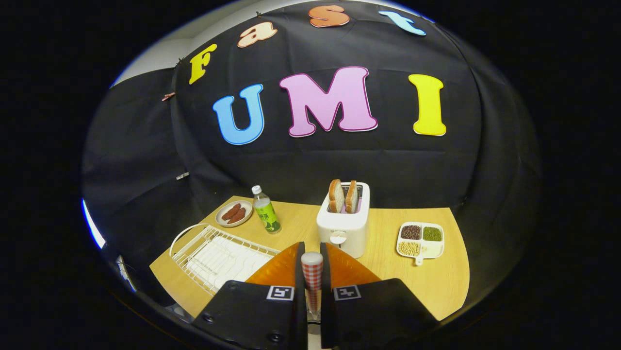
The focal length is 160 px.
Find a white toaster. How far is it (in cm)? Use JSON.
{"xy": [343, 226], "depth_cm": 33.2}
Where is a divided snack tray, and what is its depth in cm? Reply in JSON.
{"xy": [430, 249], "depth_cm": 32.1}
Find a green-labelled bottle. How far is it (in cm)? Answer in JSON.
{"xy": [262, 203], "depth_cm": 48.8}
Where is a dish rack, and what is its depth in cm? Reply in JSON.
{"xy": [219, 258], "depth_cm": 42.7}
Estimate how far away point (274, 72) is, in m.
0.497
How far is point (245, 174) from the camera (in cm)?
80.9
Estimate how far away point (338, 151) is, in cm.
61.8
